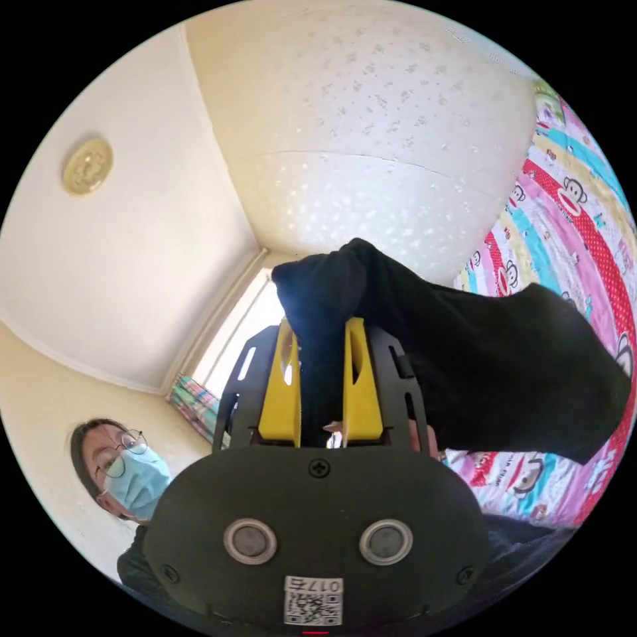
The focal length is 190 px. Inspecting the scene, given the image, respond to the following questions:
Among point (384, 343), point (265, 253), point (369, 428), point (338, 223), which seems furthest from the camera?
point (265, 253)

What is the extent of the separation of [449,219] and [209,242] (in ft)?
7.08

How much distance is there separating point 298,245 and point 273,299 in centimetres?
76.7

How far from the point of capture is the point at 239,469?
4.3 centimetres

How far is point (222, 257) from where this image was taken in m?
1.91

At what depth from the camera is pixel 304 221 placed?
1625 millimetres

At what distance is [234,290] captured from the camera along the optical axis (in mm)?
2173

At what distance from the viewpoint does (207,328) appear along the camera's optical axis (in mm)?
2080

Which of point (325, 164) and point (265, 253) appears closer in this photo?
point (325, 164)

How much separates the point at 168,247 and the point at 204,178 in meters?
0.70

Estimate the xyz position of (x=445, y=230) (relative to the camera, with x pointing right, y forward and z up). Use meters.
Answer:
(0.901, 1.037, 0.681)

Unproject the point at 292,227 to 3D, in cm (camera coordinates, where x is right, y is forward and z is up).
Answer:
(-28.1, 175.7, 101.8)

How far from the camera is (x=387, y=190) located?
3.312 feet

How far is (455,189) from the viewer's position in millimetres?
749

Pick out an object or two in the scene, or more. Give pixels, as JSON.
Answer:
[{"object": "black pants", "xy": [491, 371]}]

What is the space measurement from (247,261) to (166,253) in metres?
1.10

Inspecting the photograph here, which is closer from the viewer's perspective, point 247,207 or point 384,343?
point 384,343

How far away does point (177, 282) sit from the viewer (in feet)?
5.03
